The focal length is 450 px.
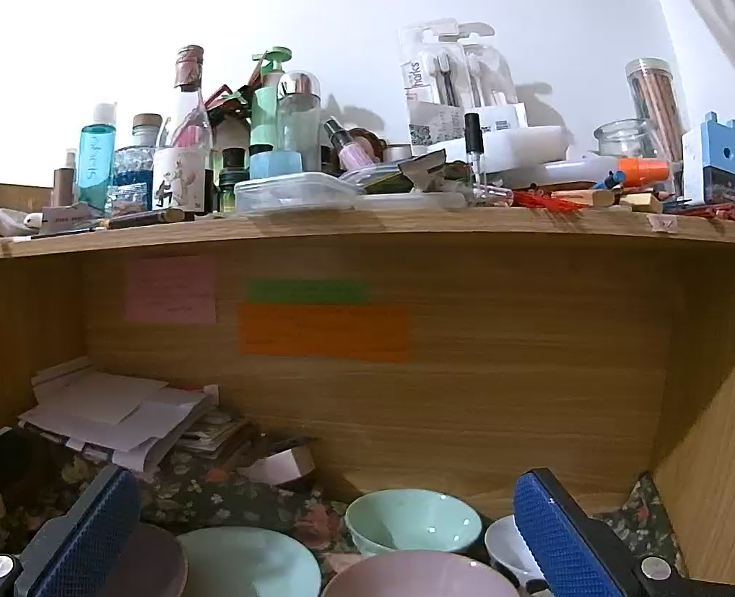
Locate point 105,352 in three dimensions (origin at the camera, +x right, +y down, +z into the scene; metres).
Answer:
(-0.383, 0.072, 0.570)

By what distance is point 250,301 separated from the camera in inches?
20.65

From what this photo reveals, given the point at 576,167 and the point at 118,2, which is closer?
the point at 576,167

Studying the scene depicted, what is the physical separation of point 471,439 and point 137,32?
74.9 centimetres

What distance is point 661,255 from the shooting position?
1.404 feet

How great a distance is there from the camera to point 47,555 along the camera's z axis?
0.184ft

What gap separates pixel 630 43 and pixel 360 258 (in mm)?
453

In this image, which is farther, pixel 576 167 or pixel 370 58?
pixel 370 58

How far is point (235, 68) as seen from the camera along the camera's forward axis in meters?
0.516

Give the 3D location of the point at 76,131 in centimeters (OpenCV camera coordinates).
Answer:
(-45.3, -28.4, 56.9)

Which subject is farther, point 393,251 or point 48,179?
point 48,179

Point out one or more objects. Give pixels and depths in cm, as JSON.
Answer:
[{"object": "green plate", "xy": [239, 589], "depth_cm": 34.7}, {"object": "green bowl", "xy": [413, 520], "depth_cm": 47.7}]

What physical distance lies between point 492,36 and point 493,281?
27.5 centimetres

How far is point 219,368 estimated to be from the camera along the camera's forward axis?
54.0 cm

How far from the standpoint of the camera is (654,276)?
0.433 metres

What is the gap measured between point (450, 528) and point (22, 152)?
89.7 cm

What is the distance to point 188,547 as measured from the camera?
1.286 feet

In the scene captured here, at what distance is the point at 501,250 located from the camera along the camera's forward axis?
46.7 centimetres
